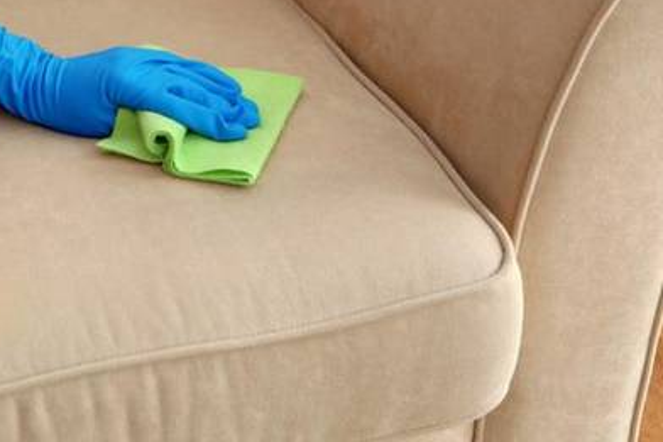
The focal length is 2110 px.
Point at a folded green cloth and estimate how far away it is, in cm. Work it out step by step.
Pixel: (203, 149)
Endpoints: (104, 149), (288, 116)
Size in pixels = √((288 − 104)² + (149 − 116)²) = 187 px
Actual size ≈ 13.3 cm
Distance from the camera = focal length × actual size ÷ size in pixels = 2110 × 13.3 ÷ 187 = 150.1 cm
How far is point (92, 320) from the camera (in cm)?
137.3
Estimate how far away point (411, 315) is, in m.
1.430
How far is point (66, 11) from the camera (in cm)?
174.1
